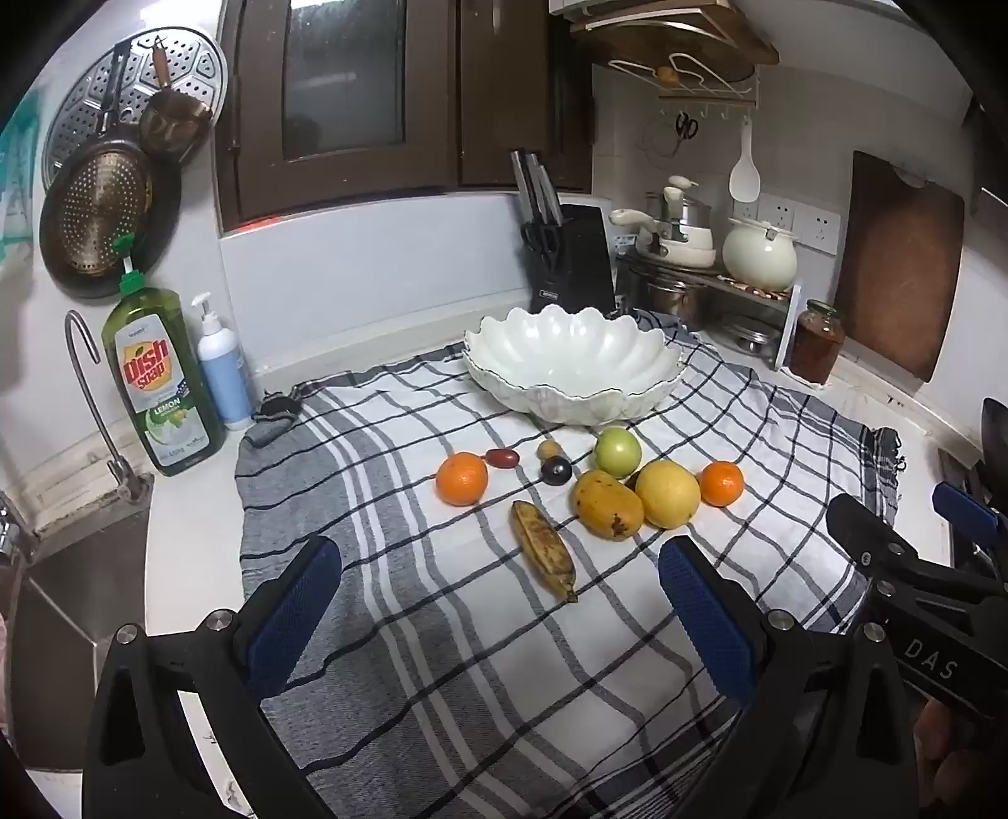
Check whether the width of the spotted banana at (x=544, y=550) is under 40 millimeters. (yes/no)
yes

Looking at this photo, what's the depth of the yellow citrus at (x=668, y=493)?
about 291 millimeters

In this image, which is closer: the pump bottle at (x=224, y=372) or the jar at (x=818, y=344)?
the pump bottle

Of the two, the dark plum at (x=556, y=470) and the mango at (x=607, y=504), which one is farther back?
the dark plum

Not the pixel distance, the real one: how far is the white scalloped bowl at (x=577, y=363) from the rack at (x=749, y=290)?
about 380 millimeters

